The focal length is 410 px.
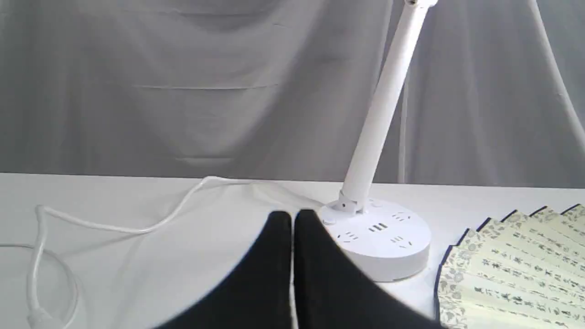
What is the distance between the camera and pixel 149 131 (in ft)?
5.16

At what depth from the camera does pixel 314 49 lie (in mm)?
1484

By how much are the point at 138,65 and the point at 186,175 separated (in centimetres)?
45.3

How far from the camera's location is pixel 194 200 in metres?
0.64

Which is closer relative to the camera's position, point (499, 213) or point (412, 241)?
point (412, 241)

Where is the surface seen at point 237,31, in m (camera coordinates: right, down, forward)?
(-0.180, -0.390, 1.477)

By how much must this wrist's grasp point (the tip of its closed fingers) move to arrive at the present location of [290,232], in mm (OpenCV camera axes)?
(-1, -7, -21)

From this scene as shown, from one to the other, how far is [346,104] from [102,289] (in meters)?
1.19

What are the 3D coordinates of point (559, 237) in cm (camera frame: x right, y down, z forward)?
(36.8, 13.2, 56.1)

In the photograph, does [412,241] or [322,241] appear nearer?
[322,241]

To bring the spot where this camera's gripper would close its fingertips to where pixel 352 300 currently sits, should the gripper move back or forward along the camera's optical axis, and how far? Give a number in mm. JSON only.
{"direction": "back", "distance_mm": 52}

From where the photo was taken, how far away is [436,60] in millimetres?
1479

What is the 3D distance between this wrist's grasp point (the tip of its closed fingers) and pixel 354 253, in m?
0.36

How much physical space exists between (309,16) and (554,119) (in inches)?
36.84

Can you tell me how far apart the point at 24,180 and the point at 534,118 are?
5.022 feet

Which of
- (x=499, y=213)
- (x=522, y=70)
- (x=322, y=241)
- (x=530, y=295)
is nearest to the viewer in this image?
(x=322, y=241)

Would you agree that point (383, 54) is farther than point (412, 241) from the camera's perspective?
Yes

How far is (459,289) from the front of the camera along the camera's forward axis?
1.474 ft

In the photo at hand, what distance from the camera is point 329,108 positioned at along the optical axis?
1528mm

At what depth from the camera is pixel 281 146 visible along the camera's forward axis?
158.0cm

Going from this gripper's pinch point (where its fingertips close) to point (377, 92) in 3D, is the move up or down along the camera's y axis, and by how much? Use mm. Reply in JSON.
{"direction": "up", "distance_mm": 85}

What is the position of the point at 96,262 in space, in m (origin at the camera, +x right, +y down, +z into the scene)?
(-0.224, 0.143, 0.485)

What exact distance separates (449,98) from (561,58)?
38.2cm

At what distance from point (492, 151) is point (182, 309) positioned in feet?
4.61

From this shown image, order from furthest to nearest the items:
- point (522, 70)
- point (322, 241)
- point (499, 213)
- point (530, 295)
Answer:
1. point (522, 70)
2. point (499, 213)
3. point (530, 295)
4. point (322, 241)

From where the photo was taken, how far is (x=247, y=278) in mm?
78

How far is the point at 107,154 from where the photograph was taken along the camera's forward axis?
1.58 meters
